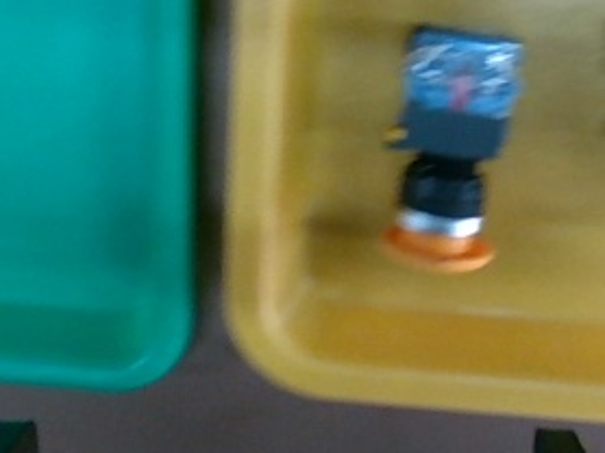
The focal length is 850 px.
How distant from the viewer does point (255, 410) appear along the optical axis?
33.9cm

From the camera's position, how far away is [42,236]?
32.3 cm

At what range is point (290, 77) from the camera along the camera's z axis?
28.0 cm

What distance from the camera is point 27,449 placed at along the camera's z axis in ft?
0.497

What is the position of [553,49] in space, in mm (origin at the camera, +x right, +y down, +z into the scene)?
(87, -61, 282)

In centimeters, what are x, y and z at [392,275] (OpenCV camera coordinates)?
(3.4, 1.8, 31.7)

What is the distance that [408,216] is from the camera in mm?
281

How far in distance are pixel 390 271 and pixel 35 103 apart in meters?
0.143

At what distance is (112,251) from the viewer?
12.66 inches

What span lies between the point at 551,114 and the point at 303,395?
0.469 feet

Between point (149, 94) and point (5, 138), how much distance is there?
5.7 centimetres

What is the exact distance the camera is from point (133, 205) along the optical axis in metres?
0.315

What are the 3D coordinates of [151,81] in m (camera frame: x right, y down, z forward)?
(-0.053, -0.051, 0.296)

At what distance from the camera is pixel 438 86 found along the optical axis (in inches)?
10.31

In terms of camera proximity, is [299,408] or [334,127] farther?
[299,408]

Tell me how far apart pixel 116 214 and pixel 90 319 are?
0.042m

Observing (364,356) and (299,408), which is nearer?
(364,356)

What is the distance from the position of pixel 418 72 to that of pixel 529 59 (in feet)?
0.160

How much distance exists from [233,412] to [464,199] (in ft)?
0.430

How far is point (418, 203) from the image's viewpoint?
278mm

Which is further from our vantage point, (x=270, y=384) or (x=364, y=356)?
(x=270, y=384)
